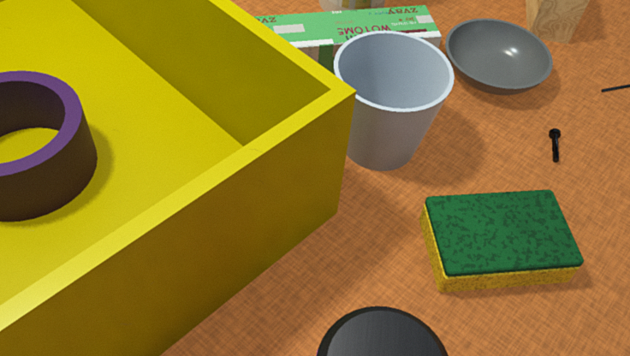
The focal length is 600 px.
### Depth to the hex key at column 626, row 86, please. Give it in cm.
53.6

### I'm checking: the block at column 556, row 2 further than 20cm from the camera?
Yes

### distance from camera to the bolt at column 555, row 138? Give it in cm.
48.3

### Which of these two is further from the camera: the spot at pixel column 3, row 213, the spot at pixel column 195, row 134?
spot at pixel column 195, row 134

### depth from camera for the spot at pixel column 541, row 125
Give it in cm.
50.1

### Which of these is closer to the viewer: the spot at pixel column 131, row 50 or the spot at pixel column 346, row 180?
spot at pixel column 346, row 180

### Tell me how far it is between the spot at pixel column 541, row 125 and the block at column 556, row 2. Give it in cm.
12.8

